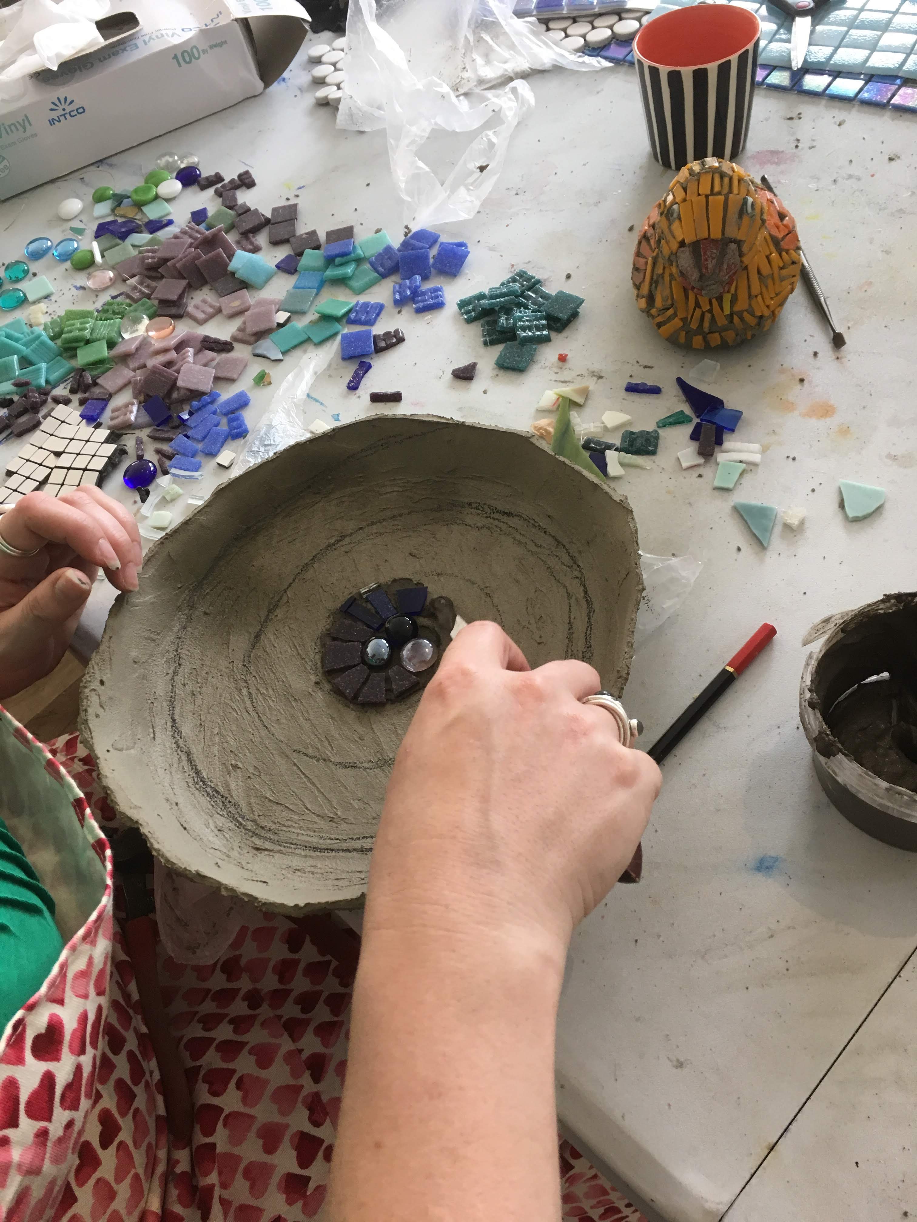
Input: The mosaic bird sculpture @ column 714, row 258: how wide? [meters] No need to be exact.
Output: About 0.09 m, judging by the image.
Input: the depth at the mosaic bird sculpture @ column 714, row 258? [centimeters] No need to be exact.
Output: 68 cm or so.
